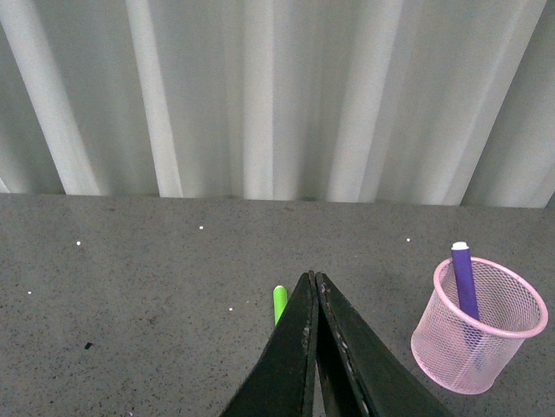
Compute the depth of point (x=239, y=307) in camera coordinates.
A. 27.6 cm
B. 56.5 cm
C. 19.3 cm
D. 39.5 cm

D

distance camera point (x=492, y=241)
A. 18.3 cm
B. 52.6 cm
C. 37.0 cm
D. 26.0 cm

B

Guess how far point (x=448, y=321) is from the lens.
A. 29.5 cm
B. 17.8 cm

A

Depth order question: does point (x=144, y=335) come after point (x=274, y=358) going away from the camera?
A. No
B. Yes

B

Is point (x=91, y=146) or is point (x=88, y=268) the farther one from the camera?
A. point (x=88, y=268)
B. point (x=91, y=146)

B

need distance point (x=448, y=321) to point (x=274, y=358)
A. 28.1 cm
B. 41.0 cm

A

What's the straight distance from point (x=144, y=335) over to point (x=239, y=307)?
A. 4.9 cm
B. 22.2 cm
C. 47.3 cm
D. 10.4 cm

D

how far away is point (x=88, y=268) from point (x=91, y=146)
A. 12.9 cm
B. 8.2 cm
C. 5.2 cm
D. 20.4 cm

D

